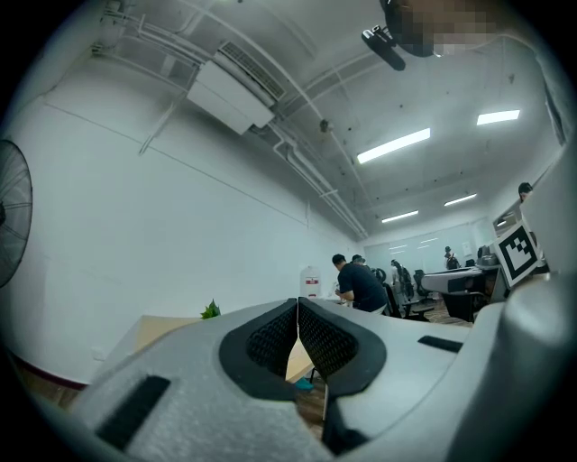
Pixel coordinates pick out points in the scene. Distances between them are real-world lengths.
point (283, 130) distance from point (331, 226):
2.6 m.
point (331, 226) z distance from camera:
3.6 m.
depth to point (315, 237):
2.8 m.
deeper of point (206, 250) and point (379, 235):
Point (379, 235).
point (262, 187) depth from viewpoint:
1.9 m.
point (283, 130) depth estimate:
1.6 m.
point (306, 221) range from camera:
2.6 m.
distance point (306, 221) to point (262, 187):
1.1 m.
